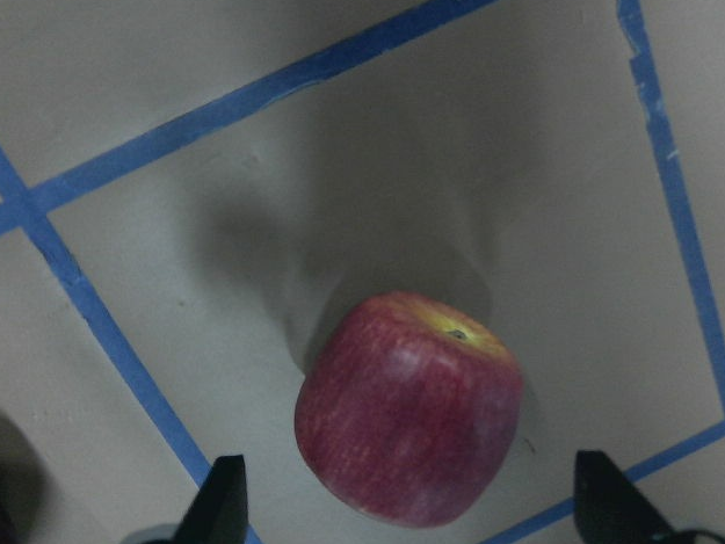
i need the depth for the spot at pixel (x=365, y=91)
19.4cm
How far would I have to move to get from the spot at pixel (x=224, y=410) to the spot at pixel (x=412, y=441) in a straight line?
8.6cm
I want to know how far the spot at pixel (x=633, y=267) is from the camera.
22.9cm
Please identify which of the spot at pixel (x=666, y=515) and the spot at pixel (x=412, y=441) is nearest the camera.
the spot at pixel (x=412, y=441)
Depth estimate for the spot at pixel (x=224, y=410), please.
22.0cm
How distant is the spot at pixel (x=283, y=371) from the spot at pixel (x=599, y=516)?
12.8cm
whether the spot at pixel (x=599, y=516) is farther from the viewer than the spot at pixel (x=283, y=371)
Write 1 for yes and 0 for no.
0
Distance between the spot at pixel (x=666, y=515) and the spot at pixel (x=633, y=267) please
13.8cm
